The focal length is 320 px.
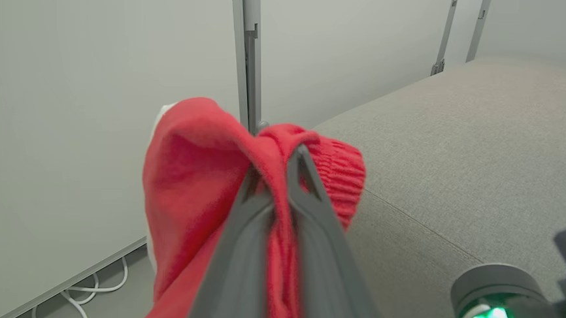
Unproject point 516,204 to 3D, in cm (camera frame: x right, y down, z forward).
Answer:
(30.5, 5.9, 40.9)

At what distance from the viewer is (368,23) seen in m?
0.969

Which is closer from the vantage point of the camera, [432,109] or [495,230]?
[495,230]

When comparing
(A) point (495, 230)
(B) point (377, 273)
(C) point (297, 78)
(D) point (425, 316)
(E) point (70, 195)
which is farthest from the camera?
(C) point (297, 78)

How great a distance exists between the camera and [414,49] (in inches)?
48.46

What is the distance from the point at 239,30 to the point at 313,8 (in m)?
0.233

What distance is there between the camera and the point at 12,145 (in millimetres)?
484

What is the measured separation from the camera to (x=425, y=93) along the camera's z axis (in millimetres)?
715

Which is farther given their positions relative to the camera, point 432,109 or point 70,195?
point 432,109

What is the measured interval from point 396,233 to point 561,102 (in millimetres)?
543

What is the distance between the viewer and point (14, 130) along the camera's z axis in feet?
1.561

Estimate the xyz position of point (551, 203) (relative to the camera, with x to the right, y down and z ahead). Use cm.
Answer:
(35.2, 5.9, 40.7)

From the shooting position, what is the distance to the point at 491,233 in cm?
38.4

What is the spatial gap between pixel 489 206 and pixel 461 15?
123.1 cm

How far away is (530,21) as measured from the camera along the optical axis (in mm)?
1107

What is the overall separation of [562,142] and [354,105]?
67.4cm

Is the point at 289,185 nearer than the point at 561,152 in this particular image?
Yes

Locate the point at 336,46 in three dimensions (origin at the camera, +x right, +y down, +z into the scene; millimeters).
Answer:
(159, -334, 919)

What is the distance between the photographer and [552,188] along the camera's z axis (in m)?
0.428

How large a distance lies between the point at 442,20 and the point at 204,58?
1.105 m

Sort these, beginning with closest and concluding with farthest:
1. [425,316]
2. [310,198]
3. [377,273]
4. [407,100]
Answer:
1. [310,198]
2. [425,316]
3. [377,273]
4. [407,100]

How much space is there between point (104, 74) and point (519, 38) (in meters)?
1.420

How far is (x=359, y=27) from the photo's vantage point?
37.50 inches
